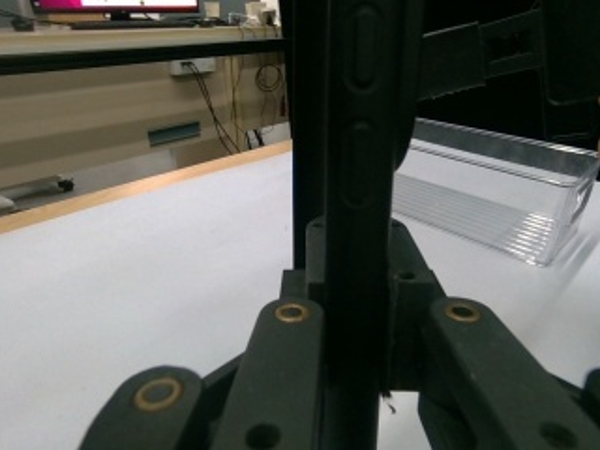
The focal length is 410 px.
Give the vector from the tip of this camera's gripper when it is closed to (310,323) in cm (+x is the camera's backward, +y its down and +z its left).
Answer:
(4.3, 1.0, 1.1)

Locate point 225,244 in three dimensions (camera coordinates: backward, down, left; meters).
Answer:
(-0.362, 0.017, 0.065)

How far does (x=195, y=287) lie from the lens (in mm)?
307

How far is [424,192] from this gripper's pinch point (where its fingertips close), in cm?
29.2

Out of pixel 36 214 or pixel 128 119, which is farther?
pixel 128 119

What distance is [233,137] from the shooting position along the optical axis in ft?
5.68

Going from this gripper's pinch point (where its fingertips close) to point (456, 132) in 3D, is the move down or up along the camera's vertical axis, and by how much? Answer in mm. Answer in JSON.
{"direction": "up", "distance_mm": 103}

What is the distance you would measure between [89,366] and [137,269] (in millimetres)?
102

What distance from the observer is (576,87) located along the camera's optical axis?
68 millimetres

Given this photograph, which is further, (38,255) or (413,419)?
(38,255)

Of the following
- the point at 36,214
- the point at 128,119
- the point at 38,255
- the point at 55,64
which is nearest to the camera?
the point at 38,255

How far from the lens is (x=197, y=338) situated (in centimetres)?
25.9

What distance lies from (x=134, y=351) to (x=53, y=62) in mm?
1017

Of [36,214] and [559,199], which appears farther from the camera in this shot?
[36,214]

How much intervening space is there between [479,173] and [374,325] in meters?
0.30

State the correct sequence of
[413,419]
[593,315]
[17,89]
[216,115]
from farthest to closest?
[216,115] > [17,89] > [593,315] > [413,419]

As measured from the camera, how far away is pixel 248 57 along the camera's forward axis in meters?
1.64

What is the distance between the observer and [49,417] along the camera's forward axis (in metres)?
0.21

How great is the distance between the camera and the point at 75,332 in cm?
26.6

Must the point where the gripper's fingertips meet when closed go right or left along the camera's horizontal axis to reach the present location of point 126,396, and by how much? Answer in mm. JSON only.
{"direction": "left", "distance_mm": 37}

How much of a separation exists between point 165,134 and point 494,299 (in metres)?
1.46

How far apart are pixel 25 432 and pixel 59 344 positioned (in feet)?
0.21

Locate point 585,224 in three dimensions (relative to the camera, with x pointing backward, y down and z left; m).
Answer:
(-0.384, -0.001, -0.278)

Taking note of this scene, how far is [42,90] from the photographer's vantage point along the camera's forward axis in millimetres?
1231

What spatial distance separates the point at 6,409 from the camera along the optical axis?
0.21m

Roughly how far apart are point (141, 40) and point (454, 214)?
1.29 metres

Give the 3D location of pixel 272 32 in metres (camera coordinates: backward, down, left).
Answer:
(-1.653, -0.781, 0.110)
